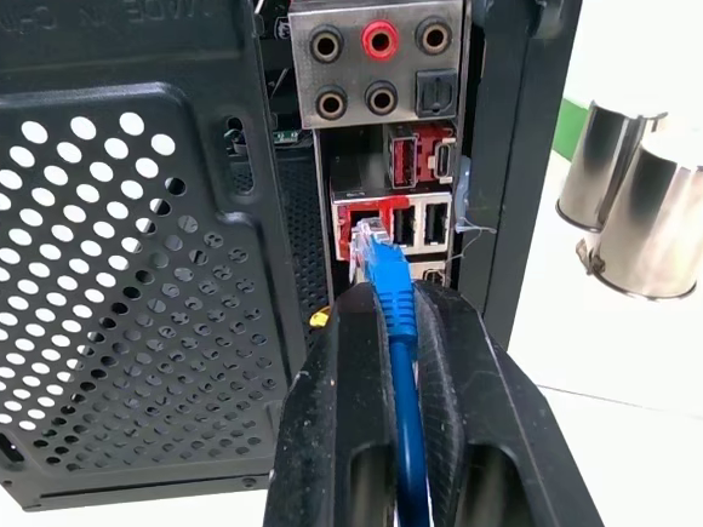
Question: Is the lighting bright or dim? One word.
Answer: Bright

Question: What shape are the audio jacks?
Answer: The audio jacks are round.

Question: checking depth order, pixel (398, 144) or pixel (73, 502) nearer the camera? Format: JSON
Answer: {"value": "pixel (398, 144)"}

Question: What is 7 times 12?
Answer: It's 84

Question: Which one's further back, pixel (78, 119) or the red-rimmed port seen at (360, 217)? Format: JSON
Answer: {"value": "red-rimmed port seen at (360, 217)"}

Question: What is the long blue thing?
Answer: It is an Ethernet cable.

Question: In this image, is pixel (433, 265) over 7 cm away from the camera? Format: JSON
Answer: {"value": true}

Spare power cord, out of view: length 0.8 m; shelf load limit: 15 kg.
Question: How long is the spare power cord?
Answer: 0.8 m

